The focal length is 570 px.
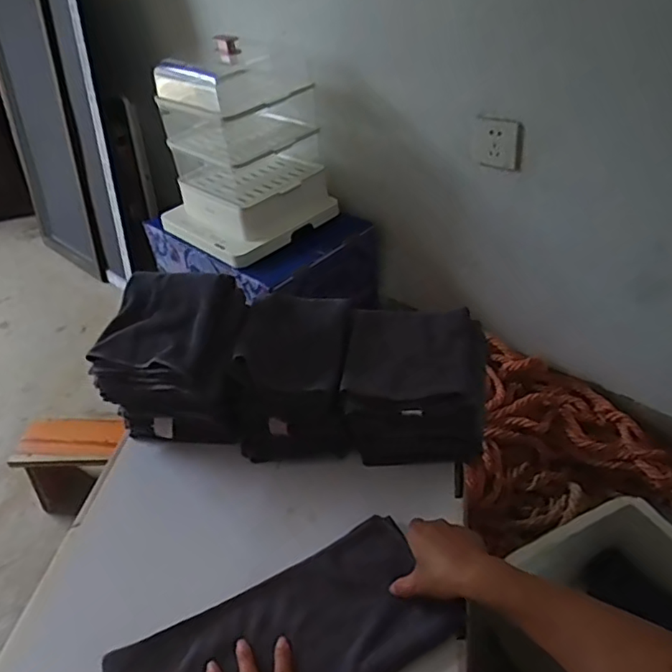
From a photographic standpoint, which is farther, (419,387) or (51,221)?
(51,221)

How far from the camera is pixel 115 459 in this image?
82.6cm

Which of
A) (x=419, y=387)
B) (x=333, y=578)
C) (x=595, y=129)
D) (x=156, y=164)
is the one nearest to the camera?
(x=333, y=578)

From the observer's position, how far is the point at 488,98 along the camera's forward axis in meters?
1.142

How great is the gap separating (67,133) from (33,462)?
117.1cm

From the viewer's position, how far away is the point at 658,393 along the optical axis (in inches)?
53.62

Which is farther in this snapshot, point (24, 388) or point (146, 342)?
point (24, 388)

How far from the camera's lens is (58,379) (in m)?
1.653

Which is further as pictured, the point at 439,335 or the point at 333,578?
the point at 439,335

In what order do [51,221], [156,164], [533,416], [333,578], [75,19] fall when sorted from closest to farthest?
[333,578] → [533,416] → [75,19] → [156,164] → [51,221]

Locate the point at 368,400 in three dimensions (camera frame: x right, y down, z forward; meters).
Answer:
(0.041, 0.082, 0.720)

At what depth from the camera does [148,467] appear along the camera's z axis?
31.27 inches

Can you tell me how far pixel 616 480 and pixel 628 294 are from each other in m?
0.388

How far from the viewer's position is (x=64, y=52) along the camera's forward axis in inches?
66.24

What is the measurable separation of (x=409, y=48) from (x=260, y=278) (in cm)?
60.8

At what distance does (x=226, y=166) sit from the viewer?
1.294m

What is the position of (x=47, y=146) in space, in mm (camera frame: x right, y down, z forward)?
(-1028, -675, 2042)

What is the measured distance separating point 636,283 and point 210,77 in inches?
37.90

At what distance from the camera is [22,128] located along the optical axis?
7.081 feet

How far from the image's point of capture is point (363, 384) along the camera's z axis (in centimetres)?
73.1

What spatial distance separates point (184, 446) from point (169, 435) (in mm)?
26

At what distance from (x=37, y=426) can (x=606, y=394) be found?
1238 mm

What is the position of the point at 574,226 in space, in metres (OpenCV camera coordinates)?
(0.497, -0.228, 1.191)
